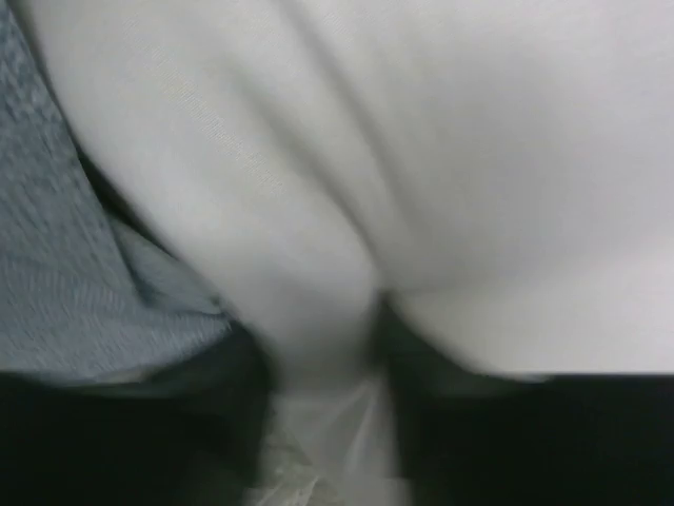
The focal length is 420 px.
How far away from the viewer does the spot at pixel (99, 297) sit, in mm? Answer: It's about 127 mm away.
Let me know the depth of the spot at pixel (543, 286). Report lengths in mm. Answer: Roughly 118 mm.
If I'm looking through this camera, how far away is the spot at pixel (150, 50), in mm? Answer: Estimated at 93 mm.
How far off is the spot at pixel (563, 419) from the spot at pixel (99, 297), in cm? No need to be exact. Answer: Roughly 13 cm.
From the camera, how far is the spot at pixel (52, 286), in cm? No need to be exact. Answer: The camera is 13 cm from the spot at pixel (52, 286).
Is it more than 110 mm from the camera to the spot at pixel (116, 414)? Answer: no
